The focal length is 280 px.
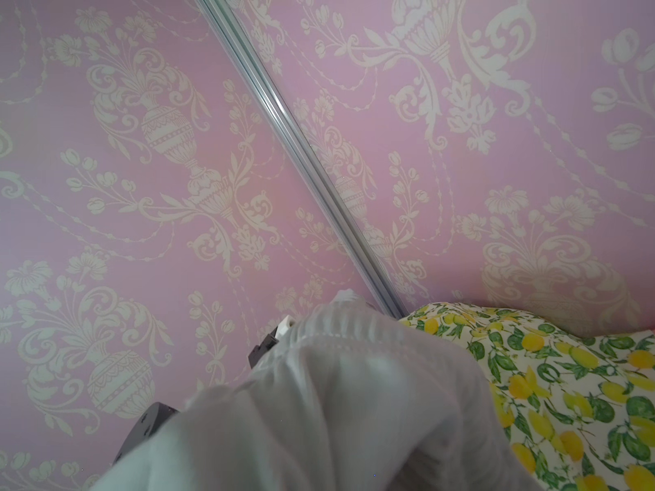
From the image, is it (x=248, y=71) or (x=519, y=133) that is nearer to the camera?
(x=519, y=133)

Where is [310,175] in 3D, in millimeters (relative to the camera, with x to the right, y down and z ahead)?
(-39, -144, 603)

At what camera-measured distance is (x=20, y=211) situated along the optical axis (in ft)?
1.202

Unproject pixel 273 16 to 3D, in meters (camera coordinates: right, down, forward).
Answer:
(-0.094, -0.369, 0.462)

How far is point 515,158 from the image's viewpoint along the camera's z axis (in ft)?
1.138

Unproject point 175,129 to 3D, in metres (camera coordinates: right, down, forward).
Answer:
(-0.274, -0.197, 0.480)

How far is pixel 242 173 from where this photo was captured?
539 millimetres

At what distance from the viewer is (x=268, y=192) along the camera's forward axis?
56.5 centimetres

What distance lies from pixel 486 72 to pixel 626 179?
0.173 meters

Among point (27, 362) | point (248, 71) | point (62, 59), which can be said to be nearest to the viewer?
point (27, 362)

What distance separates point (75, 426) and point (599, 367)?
0.673m

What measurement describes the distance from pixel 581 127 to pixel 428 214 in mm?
221

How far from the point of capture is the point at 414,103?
390mm

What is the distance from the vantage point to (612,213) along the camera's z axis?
316 mm

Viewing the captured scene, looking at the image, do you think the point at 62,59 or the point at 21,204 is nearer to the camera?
the point at 21,204

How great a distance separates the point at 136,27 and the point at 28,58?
165mm

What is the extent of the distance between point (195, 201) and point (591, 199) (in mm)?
560

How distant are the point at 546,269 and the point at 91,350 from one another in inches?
26.30

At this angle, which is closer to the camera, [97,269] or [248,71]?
[97,269]

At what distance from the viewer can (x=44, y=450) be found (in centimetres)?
36.4

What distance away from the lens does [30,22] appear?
384 mm

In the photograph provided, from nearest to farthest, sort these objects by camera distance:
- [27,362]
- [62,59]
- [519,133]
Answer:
[519,133] < [27,362] < [62,59]

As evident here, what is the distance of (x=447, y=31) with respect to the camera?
12.48 inches
